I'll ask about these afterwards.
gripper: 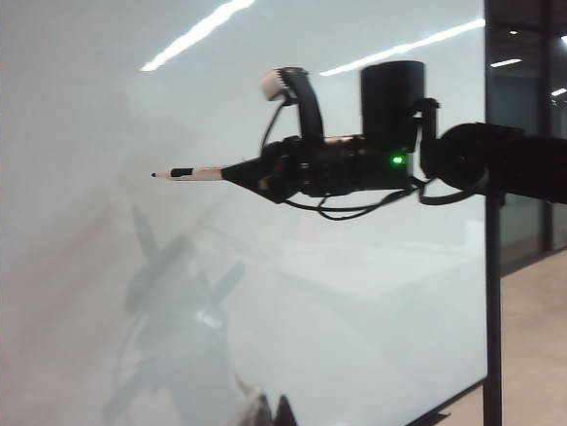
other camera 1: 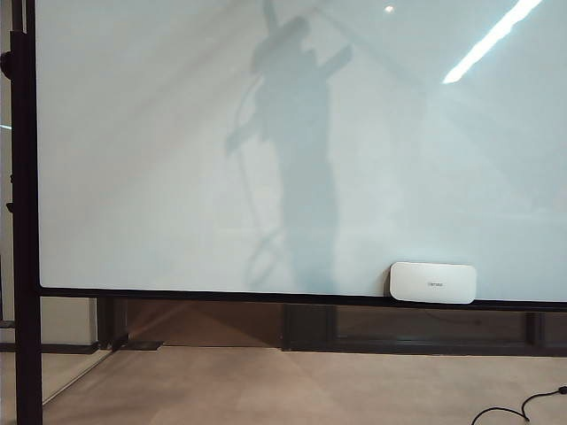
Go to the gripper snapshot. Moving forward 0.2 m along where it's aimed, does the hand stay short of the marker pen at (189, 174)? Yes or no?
yes
